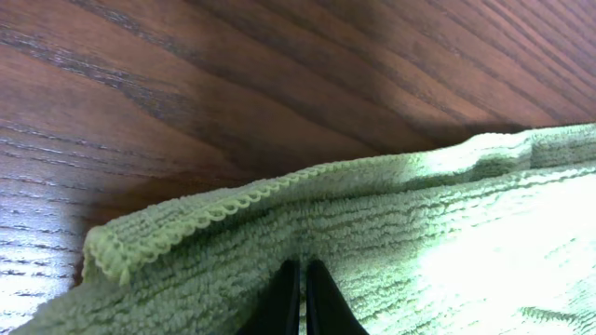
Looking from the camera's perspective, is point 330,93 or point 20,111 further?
point 330,93

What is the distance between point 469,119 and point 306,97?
0.080 meters

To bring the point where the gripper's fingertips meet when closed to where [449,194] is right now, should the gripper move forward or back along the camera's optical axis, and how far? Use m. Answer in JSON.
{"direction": "forward", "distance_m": 0.019}

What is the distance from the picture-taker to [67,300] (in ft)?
0.229

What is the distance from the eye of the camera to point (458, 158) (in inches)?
4.66

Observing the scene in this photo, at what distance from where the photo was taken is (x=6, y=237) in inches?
2.79

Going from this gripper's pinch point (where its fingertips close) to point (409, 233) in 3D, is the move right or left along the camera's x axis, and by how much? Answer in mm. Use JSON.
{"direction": "right", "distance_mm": 40}

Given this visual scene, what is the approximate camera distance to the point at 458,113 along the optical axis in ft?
0.422

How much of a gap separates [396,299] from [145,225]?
0.294 ft

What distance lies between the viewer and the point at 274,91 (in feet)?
0.309

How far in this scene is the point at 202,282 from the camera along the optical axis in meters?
0.080

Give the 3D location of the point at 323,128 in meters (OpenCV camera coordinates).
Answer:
(0.008, -0.013, 0.103)

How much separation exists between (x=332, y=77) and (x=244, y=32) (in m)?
0.032

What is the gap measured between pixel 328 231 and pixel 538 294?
13.2 cm

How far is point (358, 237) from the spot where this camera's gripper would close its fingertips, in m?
0.024

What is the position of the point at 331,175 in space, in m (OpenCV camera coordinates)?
(0.009, 0.002, 0.094)

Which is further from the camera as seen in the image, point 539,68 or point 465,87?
point 539,68

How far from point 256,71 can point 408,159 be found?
60 mm

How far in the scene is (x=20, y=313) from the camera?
0.073 m

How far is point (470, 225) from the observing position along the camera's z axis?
4.69 inches

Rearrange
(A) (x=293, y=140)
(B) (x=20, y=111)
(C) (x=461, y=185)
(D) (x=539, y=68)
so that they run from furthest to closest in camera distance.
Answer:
(D) (x=539, y=68) → (C) (x=461, y=185) → (A) (x=293, y=140) → (B) (x=20, y=111)

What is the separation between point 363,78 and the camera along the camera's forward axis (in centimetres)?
10.7

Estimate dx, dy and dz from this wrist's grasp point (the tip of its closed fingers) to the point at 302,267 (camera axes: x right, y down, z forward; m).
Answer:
(0.002, -0.003, -0.002)

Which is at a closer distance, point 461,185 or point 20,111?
point 20,111

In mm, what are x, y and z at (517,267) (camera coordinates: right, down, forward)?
(101, 46, 139)

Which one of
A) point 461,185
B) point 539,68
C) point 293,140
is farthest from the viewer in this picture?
point 539,68

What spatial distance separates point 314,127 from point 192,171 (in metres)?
0.041
